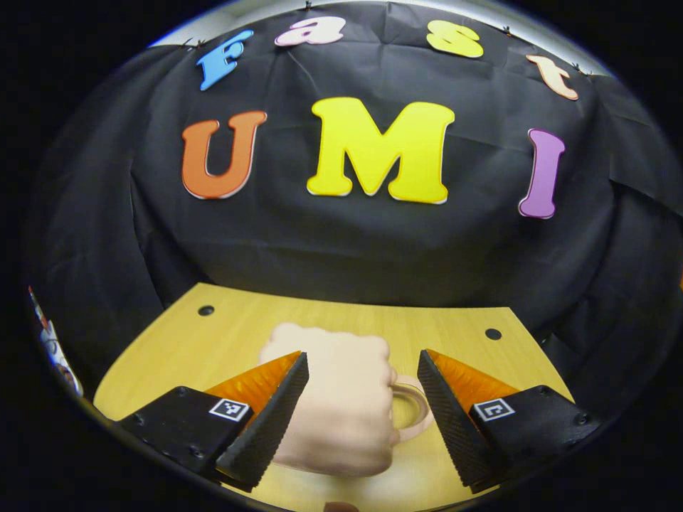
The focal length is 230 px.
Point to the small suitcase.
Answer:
(335, 405)

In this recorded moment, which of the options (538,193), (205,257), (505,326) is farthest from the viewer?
(205,257)

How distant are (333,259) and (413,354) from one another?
0.34 metres

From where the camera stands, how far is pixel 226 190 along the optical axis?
557 mm

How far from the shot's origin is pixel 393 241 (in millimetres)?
543

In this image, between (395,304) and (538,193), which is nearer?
(538,193)

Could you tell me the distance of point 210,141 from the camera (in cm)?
50.2

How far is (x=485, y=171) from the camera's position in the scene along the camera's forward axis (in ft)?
1.38

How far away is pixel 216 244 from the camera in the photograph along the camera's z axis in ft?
2.08

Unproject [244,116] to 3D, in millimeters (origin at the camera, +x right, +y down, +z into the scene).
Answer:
(-283, -430, 463)

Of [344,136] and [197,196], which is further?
[197,196]

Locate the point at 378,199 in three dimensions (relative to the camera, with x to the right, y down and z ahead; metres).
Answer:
(0.084, -0.149, 0.501)

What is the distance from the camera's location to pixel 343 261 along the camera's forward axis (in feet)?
1.95

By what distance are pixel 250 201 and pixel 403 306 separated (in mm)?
561

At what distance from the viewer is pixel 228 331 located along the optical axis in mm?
504

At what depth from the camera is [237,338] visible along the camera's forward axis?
0.48m

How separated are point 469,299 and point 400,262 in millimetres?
275

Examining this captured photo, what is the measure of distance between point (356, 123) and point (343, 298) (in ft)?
1.75
